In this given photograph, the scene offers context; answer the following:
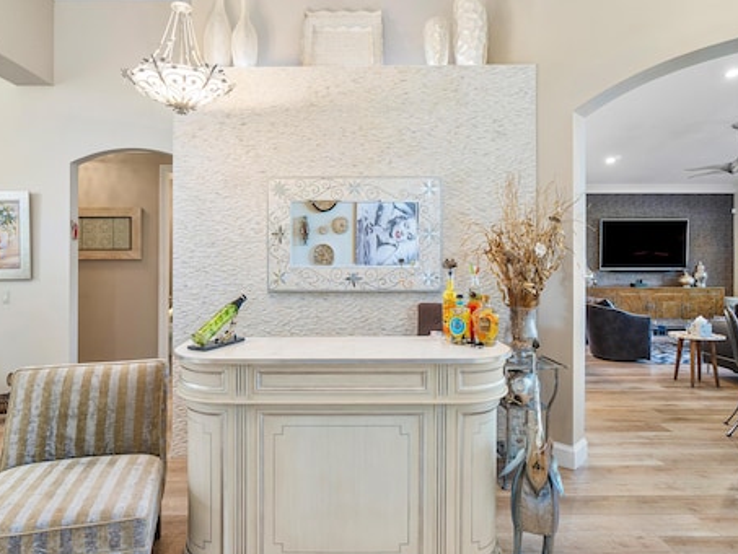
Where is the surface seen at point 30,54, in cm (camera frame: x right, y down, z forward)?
(-278, -182, 372)

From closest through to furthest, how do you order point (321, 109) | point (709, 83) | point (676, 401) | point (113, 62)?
1. point (321, 109)
2. point (113, 62)
3. point (676, 401)
4. point (709, 83)

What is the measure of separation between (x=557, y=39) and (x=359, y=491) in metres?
3.09

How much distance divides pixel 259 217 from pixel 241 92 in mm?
895

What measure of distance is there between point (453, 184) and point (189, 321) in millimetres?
2096

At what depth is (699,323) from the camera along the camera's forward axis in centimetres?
576

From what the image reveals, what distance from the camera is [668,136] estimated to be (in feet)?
24.8

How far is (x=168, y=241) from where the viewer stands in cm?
515

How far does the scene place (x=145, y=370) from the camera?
2.29 meters

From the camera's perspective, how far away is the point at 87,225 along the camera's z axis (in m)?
5.14

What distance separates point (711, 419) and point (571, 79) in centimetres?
330

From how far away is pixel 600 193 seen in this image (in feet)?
32.6

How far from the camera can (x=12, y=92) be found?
4073 millimetres

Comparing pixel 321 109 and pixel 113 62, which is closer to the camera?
pixel 321 109

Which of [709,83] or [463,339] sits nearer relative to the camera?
[463,339]

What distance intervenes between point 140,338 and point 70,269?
1.25 m

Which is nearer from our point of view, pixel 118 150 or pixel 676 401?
pixel 118 150

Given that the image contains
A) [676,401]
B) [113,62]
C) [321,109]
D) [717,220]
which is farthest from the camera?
[717,220]

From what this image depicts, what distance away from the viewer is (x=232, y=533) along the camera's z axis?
193cm

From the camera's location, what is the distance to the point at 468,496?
6.53 ft

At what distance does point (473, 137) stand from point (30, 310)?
4056 mm

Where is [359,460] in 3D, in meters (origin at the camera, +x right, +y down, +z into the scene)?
(-0.05, 0.74, 1.96)

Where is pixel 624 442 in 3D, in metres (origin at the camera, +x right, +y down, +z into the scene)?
(1.95, 1.27, 3.84)
